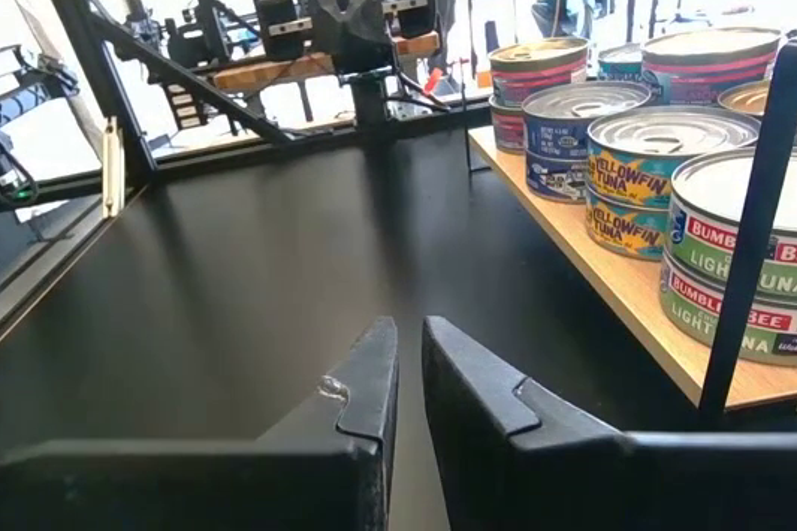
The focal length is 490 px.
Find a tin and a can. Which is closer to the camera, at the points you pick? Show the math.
Tin: at (534, 66), depth ≈ 40.0 cm
Can: at (648, 139), depth ≈ 27.1 cm
Compare the depths: 27.1 < 40.0
Closer to the camera: can
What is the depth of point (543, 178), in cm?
35.5
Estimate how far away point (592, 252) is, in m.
0.292
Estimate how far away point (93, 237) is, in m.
0.597
